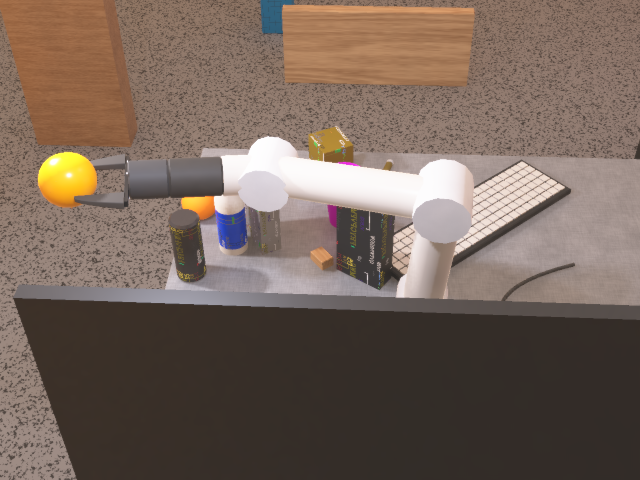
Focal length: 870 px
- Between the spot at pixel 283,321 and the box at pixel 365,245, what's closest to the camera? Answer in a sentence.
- The nearer one is the spot at pixel 283,321.
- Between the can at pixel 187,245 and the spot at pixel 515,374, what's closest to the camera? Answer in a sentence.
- The nearer one is the spot at pixel 515,374.
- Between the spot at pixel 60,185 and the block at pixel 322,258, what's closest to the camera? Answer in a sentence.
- The nearer one is the spot at pixel 60,185.
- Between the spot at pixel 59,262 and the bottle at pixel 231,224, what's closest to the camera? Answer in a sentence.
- The nearer one is the bottle at pixel 231,224.
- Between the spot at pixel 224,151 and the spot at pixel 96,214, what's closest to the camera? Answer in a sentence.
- The nearer one is the spot at pixel 224,151.
